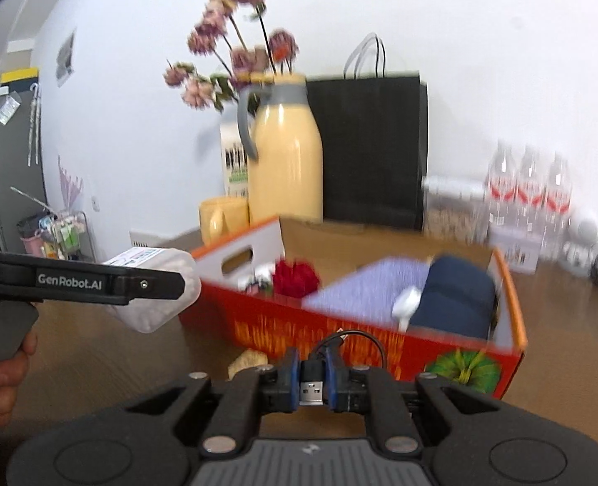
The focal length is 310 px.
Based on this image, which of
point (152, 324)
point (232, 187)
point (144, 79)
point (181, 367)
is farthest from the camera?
point (144, 79)

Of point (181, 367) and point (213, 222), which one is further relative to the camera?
point (213, 222)

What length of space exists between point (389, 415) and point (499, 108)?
669mm

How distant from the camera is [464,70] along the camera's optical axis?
20.06 inches

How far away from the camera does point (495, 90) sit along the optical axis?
489 mm

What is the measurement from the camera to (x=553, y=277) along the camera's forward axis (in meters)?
0.420

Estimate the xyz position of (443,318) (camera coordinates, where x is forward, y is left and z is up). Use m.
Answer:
(0.222, -0.115, -0.058)

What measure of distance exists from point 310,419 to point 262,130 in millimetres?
451

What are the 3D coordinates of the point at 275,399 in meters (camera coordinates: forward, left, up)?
(0.085, 0.007, -0.047)

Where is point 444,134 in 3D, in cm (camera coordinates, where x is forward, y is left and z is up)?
(58.0, -30.3, 23.9)

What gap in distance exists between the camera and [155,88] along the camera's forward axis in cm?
97.2

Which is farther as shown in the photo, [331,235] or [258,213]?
[258,213]

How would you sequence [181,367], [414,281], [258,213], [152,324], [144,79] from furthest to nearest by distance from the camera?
[144,79], [258,213], [414,281], [181,367], [152,324]

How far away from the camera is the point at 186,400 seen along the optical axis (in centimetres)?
6.9

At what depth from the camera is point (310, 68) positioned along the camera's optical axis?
0.681 metres

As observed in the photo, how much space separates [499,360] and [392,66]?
638 millimetres

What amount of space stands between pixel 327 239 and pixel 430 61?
0.465 meters

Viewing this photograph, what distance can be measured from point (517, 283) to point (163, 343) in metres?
0.508

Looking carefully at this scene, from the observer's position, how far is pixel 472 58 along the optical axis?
0.491 meters

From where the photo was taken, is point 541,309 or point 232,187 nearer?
point 541,309

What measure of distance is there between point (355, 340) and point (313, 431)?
75mm

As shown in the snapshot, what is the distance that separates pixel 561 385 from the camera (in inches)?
7.63

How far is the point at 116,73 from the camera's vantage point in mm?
1082
